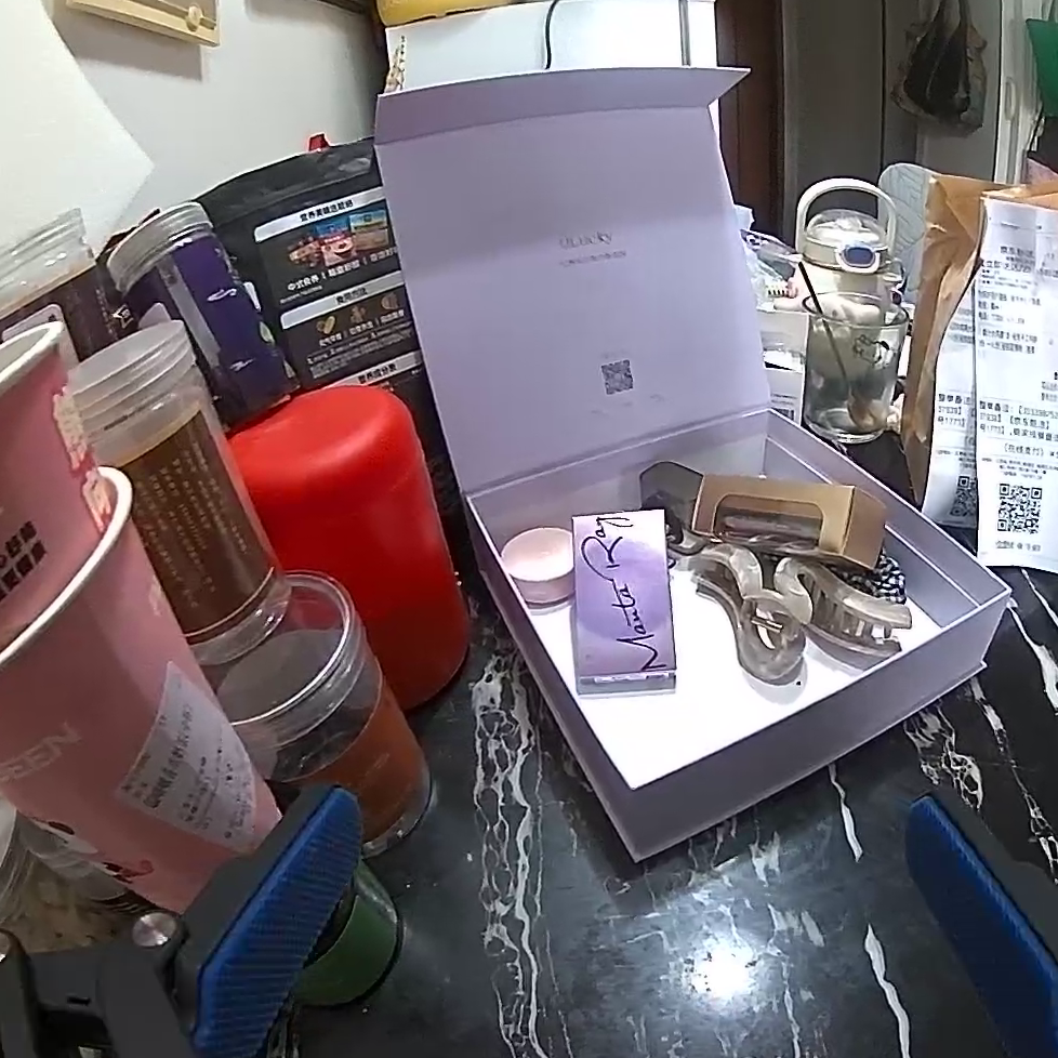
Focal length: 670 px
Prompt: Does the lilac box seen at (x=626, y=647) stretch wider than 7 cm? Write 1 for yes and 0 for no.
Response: 0

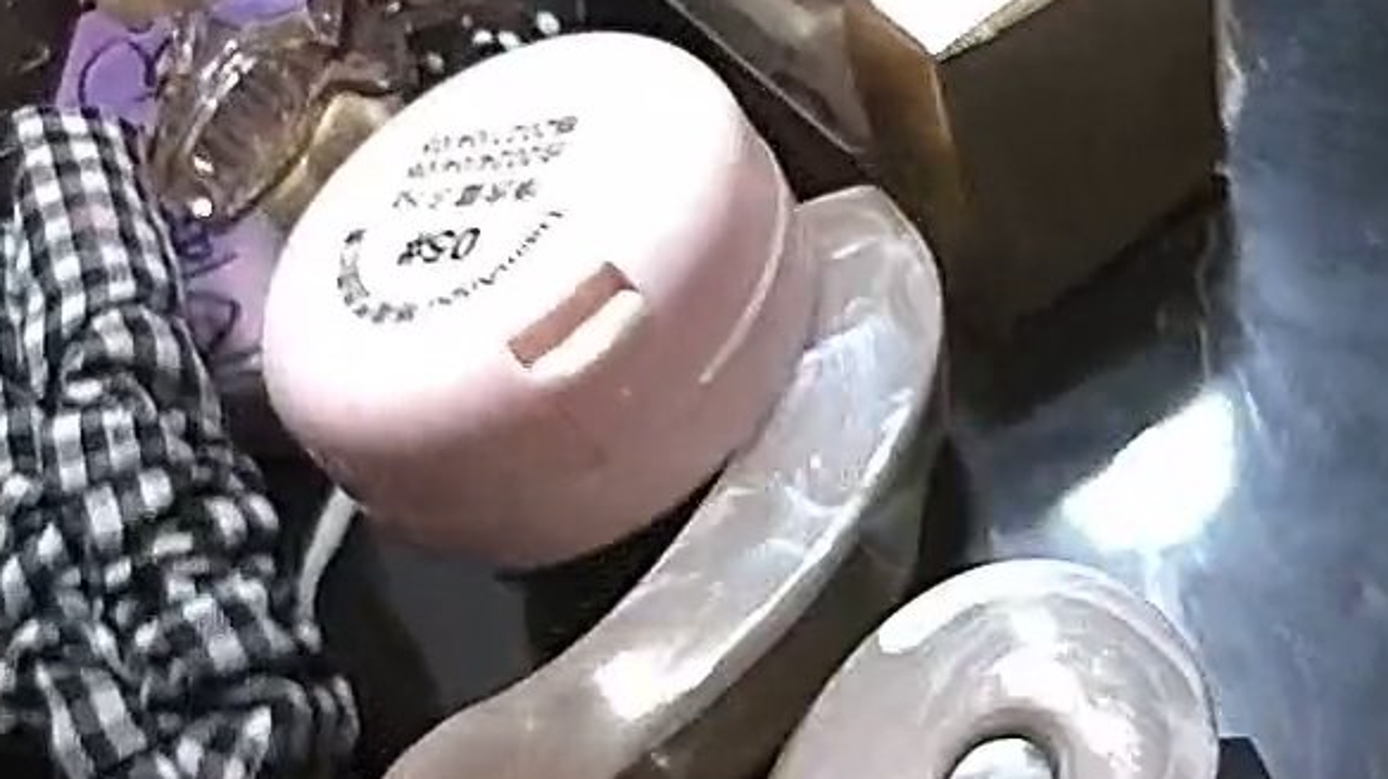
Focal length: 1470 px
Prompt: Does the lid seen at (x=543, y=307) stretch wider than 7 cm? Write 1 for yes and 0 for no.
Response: 0

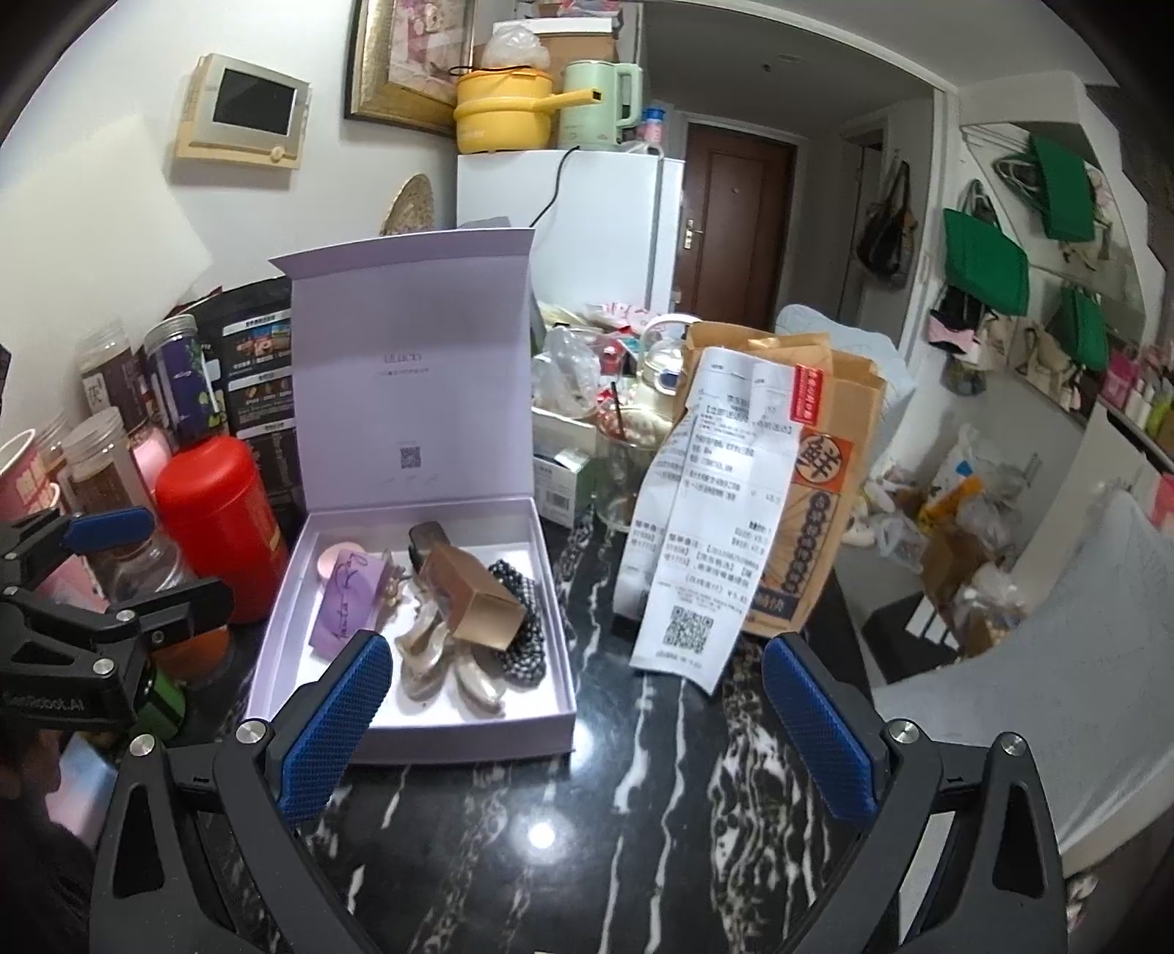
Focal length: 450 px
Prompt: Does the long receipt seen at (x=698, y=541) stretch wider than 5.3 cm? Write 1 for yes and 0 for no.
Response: 1

